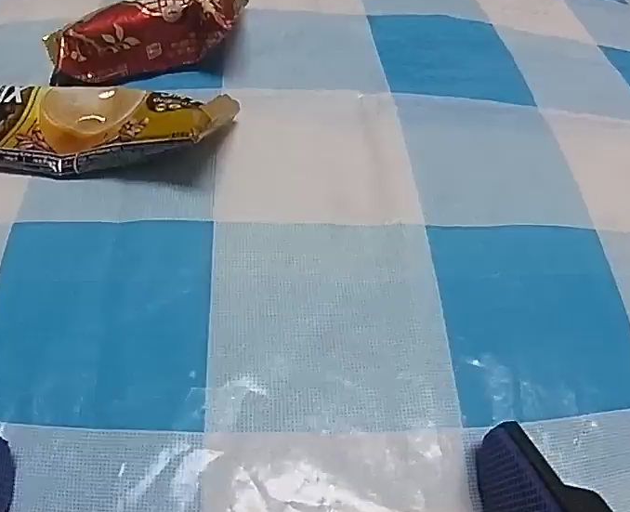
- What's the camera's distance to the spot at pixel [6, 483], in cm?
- Approx. 9.7 cm.
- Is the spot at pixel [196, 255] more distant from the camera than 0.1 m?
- Yes.
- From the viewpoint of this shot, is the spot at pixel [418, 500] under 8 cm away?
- No.
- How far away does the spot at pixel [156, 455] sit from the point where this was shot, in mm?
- Approx. 110 mm.
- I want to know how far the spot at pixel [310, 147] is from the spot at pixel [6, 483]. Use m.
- Approx. 0.122 m.
